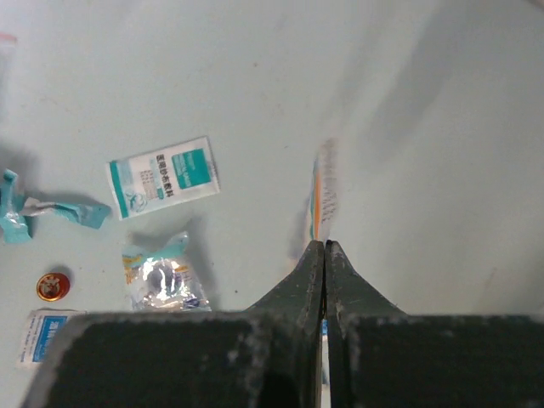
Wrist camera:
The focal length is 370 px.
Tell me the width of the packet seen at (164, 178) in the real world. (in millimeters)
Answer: Approximately 58 millimeters.
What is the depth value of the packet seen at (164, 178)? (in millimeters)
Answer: About 364 millimeters from the camera.
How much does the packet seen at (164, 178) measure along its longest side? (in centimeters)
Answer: It comes to about 10 centimeters.
